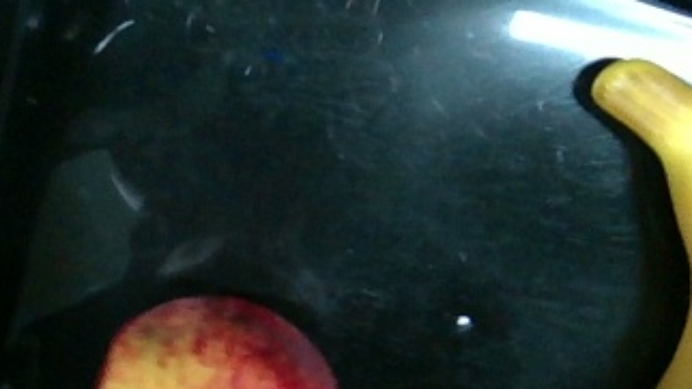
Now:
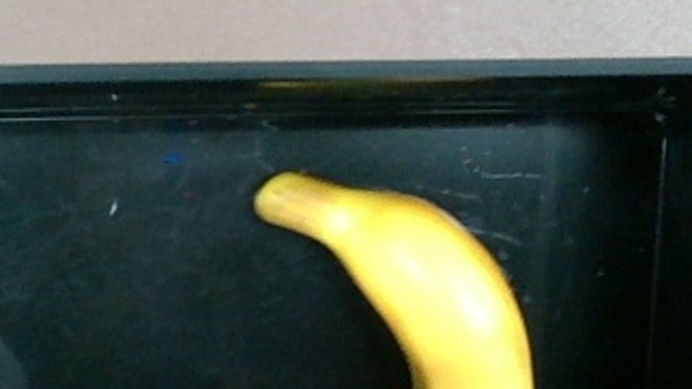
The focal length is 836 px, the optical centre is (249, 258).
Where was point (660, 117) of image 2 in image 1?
out of view
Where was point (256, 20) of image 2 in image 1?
out of view
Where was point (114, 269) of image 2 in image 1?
[397, 106]
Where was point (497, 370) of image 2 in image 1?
out of view
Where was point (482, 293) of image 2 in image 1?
out of view
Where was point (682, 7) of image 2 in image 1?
out of view
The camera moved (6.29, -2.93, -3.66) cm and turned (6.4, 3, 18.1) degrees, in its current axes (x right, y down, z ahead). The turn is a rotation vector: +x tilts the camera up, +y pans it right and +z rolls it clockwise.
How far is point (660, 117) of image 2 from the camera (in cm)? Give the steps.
Match in image 1: out of view, so can't triangulate
Depth ≈ 28.0 cm
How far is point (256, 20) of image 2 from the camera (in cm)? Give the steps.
Match in image 1: out of view, so can't triangulate
Depth ≈ 26.9 cm
